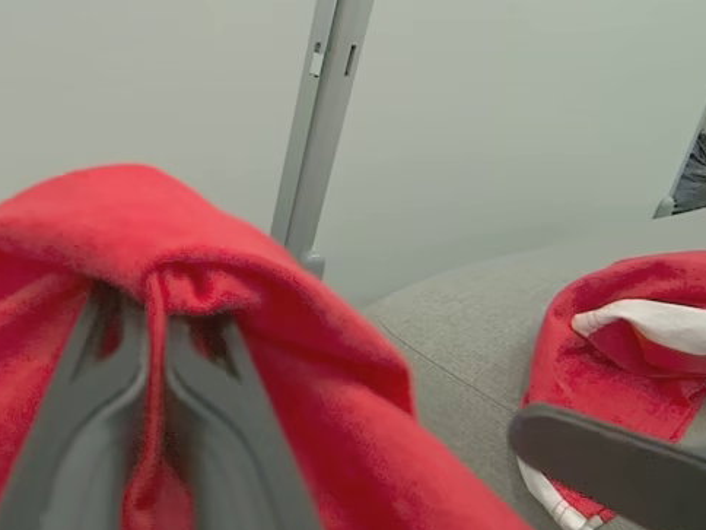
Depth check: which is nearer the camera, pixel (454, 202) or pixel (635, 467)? Pixel (635, 467)
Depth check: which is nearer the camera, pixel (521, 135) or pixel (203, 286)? Pixel (203, 286)
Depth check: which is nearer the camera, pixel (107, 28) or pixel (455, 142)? Pixel (107, 28)
